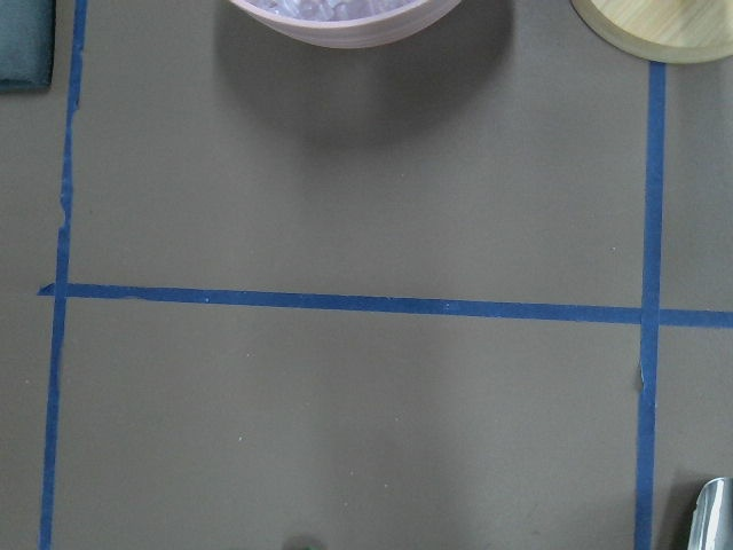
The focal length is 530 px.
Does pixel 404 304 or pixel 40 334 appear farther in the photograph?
pixel 40 334

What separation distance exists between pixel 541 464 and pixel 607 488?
0.136ft

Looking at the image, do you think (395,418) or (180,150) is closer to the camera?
(395,418)

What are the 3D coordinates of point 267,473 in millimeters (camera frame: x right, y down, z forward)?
(-68, 135, 358)

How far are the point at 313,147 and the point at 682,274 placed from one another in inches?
9.78

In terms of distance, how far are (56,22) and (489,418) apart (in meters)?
0.42

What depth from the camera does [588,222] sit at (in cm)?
33.3

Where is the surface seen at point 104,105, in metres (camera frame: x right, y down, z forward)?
(-0.192, -0.122, 0.385)

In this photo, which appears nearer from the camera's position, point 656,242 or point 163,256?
point 656,242

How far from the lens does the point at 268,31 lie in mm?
368

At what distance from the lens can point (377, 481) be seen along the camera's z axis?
13.64 inches

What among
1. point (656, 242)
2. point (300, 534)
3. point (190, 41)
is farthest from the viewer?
point (190, 41)

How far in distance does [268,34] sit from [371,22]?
0.13 meters

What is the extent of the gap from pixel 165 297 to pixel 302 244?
10.6 centimetres

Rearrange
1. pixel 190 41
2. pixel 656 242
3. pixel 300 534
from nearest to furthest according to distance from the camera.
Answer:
1. pixel 656 242
2. pixel 300 534
3. pixel 190 41

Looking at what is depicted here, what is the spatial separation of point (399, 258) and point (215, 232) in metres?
0.13

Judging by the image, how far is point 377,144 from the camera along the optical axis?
35.4cm

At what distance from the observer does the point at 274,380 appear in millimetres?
359

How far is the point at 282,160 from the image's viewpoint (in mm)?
364

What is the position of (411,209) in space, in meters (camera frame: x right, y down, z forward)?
(0.029, -0.042, 0.349)

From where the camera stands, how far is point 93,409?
0.38 meters

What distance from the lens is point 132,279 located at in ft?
1.24

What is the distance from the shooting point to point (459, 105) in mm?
347
